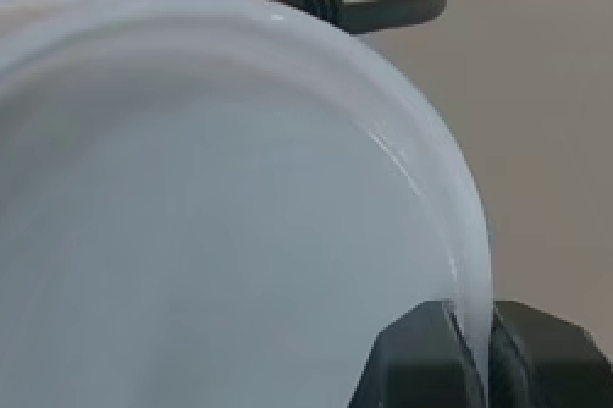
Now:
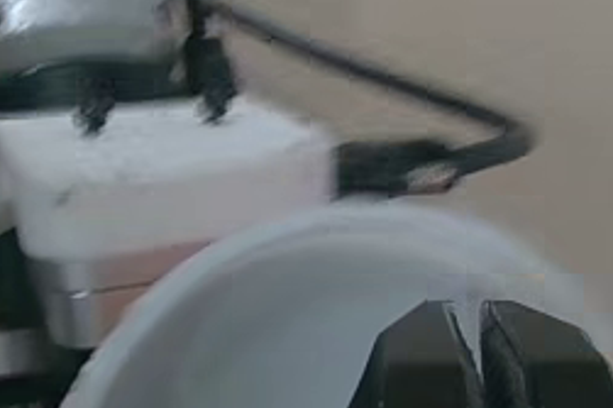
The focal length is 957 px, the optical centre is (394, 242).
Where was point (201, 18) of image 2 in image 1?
out of view
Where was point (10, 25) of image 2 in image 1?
out of view
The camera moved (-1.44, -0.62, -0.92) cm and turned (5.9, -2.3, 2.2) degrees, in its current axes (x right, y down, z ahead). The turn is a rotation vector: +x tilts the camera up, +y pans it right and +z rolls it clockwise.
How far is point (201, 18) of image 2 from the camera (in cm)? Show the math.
In image 1: out of view, so can't triangulate
Estimated depth ~ 22.3 cm
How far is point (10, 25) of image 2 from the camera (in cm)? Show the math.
In image 1: out of view, so can't triangulate
Estimated depth ~ 19.4 cm
